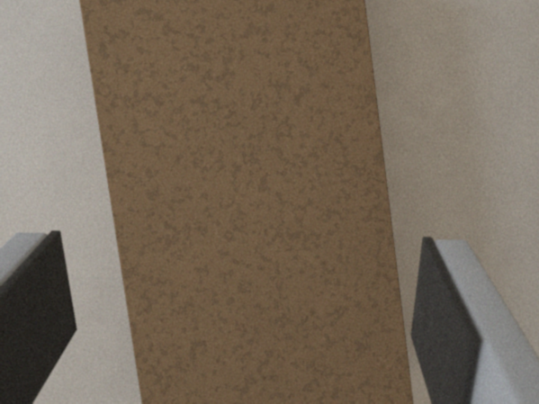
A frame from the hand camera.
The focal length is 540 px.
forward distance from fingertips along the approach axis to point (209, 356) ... 13.9 centimeters
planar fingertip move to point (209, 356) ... left 3.5 centimeters, then down 13.5 centimeters
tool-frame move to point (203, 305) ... left 3.8 centimeters, then down 10.9 centimeters, then forward 14.8 centimeters
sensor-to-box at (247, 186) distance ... 28.9 centimeters
